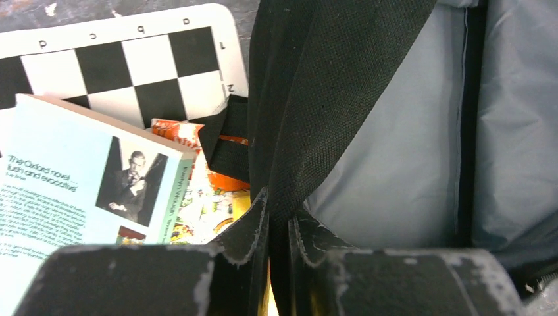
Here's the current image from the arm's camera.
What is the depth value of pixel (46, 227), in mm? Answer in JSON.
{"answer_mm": 214}

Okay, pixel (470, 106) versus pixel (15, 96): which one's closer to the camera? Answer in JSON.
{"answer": "pixel (15, 96)"}

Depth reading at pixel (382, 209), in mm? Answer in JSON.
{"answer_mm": 265}

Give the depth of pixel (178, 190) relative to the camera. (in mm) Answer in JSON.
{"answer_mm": 211}

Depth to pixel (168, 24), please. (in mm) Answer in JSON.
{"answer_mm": 238}

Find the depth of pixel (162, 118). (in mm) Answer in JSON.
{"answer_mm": 247}

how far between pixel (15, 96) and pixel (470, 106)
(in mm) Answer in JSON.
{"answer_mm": 394}

